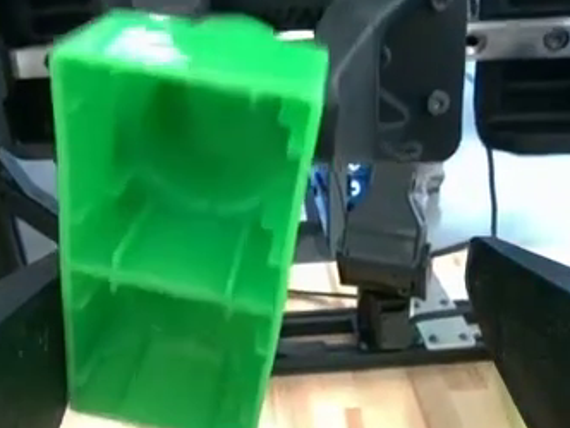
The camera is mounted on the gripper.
Q1. The point at 138,284 is how far from the camera (inches)?
A1. 3.1in

Q2. Which sits in front relative to the camera, the point at 48,9 or the point at 194,250?
A2. the point at 194,250

Q3. What depth would a depth sensor at the camera report for the point at 0,238 (inches)?
A3. 19.4in

Q4. How far into the scene is the point at 515,327, counting from the camera (inches)?
A4. 3.8in

Q5. So how far is the point at 194,250 from the point at 515,327 (inches)?
A5. 2.2in

Q6. How far is the point at 565,403 from where the picture was taken (inches)?
A6. 3.4in

Q7. depth of the point at 62,382
In inches, please.
A7. 3.5in

Q8. Can you estimate how far the point at 48,9 is from the point at 0,238 (inches)?
A8. 15.2in

